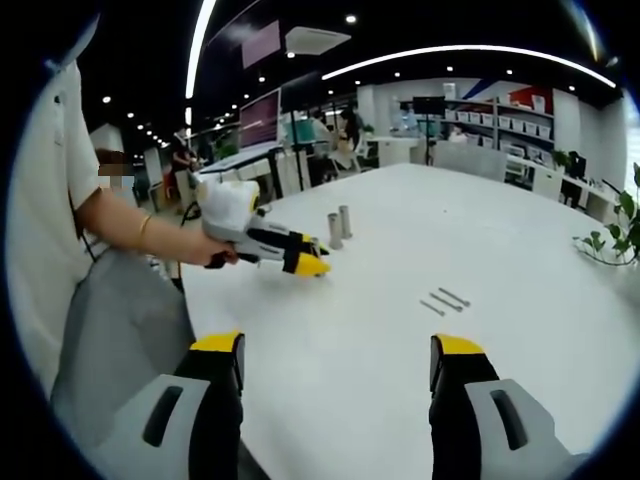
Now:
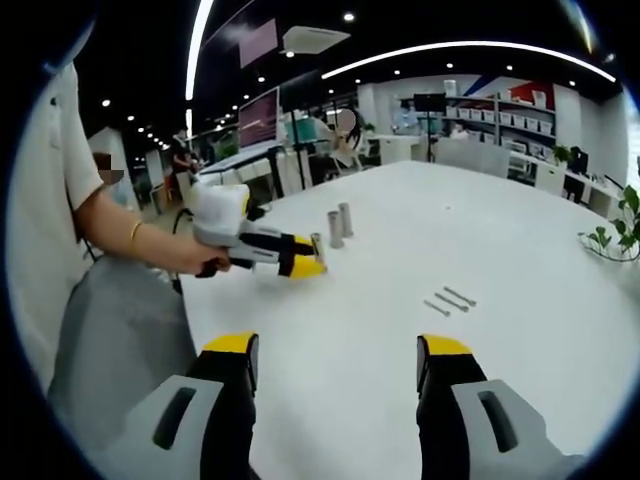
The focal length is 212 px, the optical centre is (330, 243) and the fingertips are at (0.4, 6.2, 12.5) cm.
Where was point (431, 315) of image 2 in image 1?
[428, 315]
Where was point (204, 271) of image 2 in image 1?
[212, 263]
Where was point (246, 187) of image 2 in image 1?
[255, 184]
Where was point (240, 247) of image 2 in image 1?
[247, 243]
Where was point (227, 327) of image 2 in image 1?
[230, 324]
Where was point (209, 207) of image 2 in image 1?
[217, 202]
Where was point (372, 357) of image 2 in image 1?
[372, 354]
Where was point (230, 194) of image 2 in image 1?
[239, 190]
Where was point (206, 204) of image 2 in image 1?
[215, 199]
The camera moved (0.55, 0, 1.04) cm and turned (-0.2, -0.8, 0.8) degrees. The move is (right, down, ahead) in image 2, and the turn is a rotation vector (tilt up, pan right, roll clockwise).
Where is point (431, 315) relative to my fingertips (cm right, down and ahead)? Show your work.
Same point in image 1: (428, 315)
Lens distortion: too large to triangulate
Depth by eye ~ 22.1 cm
Right of the camera ~ 11.9 cm
Down from the camera ~ 8.5 cm
Offset = (right, down, depth) - fingertips = (11.9, 8.5, 22.1) - (0.4, 6.2, 12.5) = (11.5, 2.3, 9.6) cm
Would the fingertips close on that exact spot? no
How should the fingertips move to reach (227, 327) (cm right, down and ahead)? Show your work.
Same point in image 1: (230, 324)
Lens distortion: too large to triangulate
Depth by eye ~ 24.0 cm
Right of the camera ~ -13.6 cm
Down from the camera ~ 11.0 cm
Offset = (right, down, depth) - fingertips = (-13.6, 11.0, 24.0) - (0.4, 6.2, 12.5) = (-14.0, 4.8, 11.5) cm
Would the fingertips close on that exact spot? no
